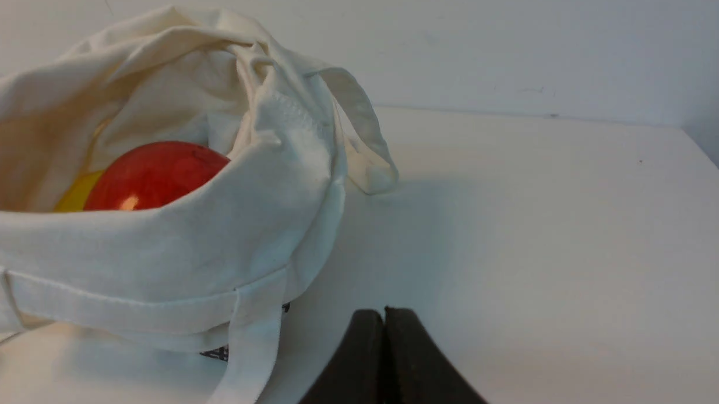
Input: Estimate the distance between the camera and the surface at column 88, row 25. Report lengths in cm. No need to be exact. Return JSON.
Output: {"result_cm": 50}
Input: I'd like to know how much farther the surface at column 612, row 144 is than the surface at column 528, row 294 from where the camera is. Report lengths in cm. No need to be exact. Return JSON.
Output: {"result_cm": 18}
Input: For the surface at column 395, row 37 and the surface at column 567, row 299, which is farther from the camera? Return JSON.
Output: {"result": "surface at column 395, row 37"}
Input: Is the surface at column 553, row 360 further away from the camera than the surface at column 32, row 381? Return JSON.
Output: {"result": false}
Input: Roughly how far is the surface at column 32, row 381 from the surface at column 612, row 144 in the actual scene, in cm? No need to be exact. Return JSON.
Output: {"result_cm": 49}
